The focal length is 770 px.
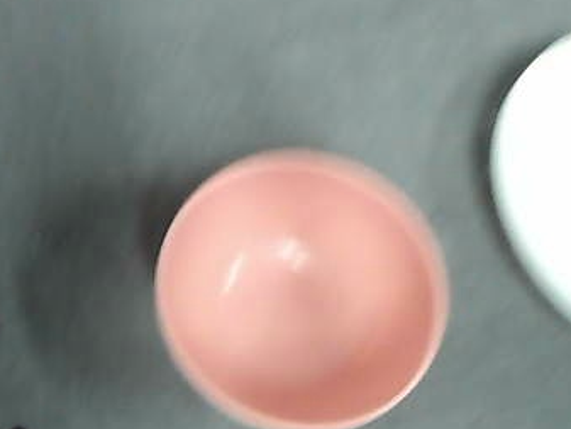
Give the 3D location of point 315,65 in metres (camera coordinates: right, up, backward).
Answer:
(0.017, 0.081, -0.424)

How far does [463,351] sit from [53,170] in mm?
219

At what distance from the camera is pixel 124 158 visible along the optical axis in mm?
387

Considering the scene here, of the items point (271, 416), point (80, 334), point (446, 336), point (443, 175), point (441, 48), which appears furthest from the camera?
point (441, 48)

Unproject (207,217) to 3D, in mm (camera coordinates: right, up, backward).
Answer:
(-33, -2, -333)

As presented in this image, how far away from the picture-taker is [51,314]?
353mm

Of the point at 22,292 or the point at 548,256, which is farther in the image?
the point at 548,256

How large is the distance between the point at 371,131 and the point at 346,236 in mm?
80

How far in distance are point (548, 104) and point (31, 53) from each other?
27.4 cm

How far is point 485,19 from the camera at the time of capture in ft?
1.494

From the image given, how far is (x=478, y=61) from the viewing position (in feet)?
1.453

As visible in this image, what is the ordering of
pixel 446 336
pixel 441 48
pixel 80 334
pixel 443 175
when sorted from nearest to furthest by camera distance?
1. pixel 80 334
2. pixel 446 336
3. pixel 443 175
4. pixel 441 48

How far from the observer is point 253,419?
0.965 ft

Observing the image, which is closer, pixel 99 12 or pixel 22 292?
pixel 22 292

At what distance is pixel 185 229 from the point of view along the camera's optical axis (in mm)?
323

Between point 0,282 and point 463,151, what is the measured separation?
0.799 feet

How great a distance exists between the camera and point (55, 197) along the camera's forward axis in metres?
0.374

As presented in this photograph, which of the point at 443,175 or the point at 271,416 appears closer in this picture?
the point at 271,416

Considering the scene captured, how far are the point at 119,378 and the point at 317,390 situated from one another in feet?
0.295

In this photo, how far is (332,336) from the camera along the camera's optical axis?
35.5 centimetres

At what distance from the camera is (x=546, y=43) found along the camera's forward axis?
456mm

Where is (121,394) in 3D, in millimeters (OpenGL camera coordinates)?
(-73, -81, -344)

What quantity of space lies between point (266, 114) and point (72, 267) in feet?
0.416
